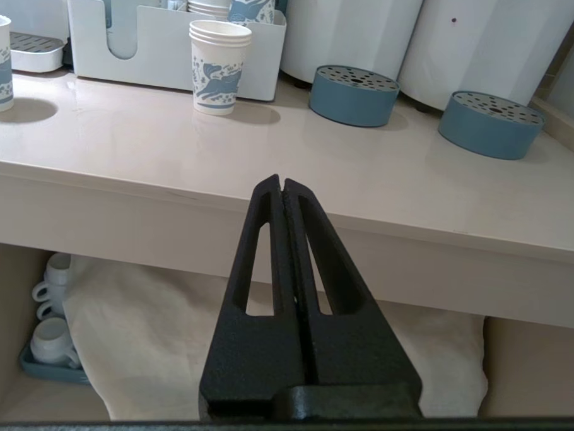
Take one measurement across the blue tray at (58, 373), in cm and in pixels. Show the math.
Actual span ≈ 11.9 cm
Opposite edges: (19, 355), (83, 384)
Span in the image = √((83 - 19)² + (384 - 355)²) = 70 px
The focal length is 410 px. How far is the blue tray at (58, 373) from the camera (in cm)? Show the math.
Depth = focal length × actual span / span in the image = 410 × 11.9 / 70 = 69.7 cm
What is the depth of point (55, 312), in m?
0.737
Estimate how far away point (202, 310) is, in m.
0.665
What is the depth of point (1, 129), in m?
0.414
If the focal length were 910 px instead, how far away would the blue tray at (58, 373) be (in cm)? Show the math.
Depth = focal length × actual span / span in the image = 910 × 11.9 / 70 = 154.7 cm
